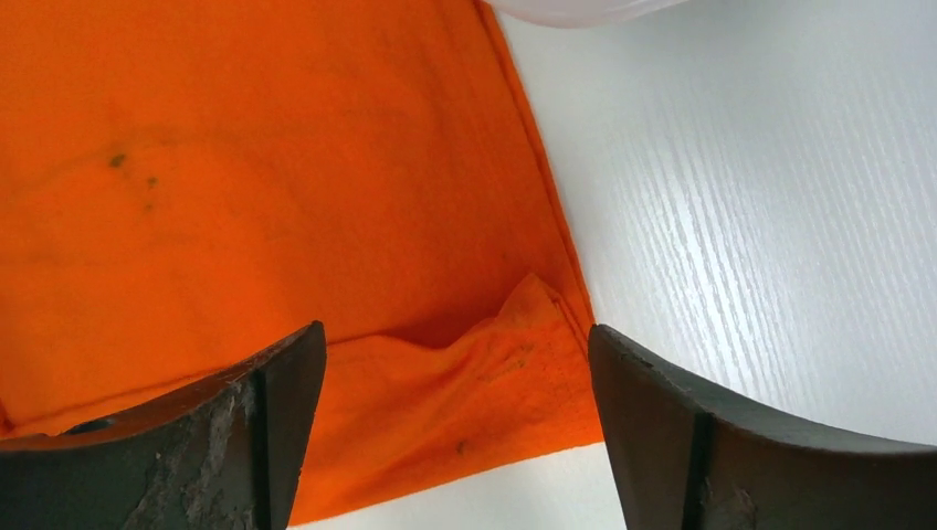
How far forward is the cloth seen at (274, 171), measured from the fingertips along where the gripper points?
About 11.5 cm, forward only.
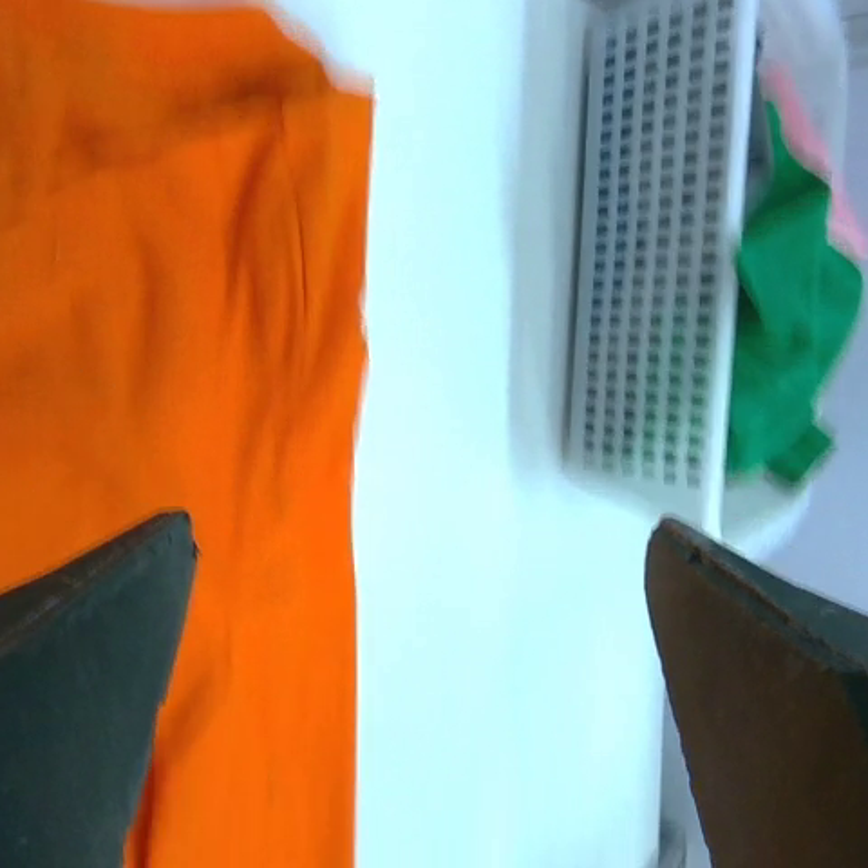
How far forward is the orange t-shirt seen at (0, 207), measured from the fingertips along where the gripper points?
About 9.6 cm, forward only.
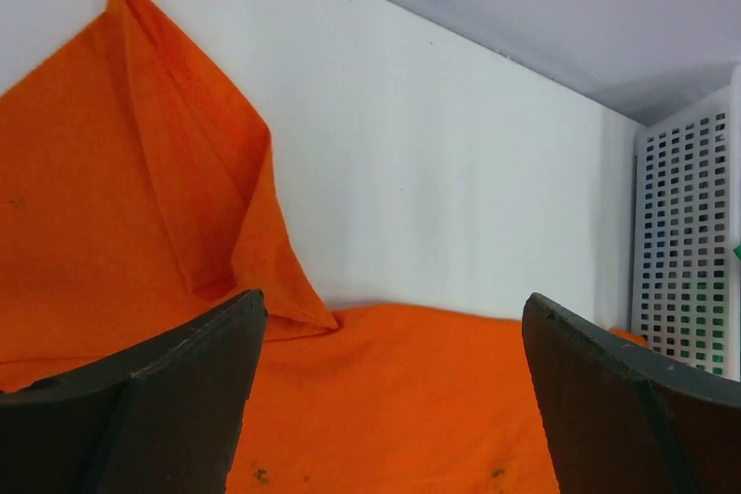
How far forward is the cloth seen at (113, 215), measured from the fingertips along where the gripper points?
About 5.3 cm, forward only.
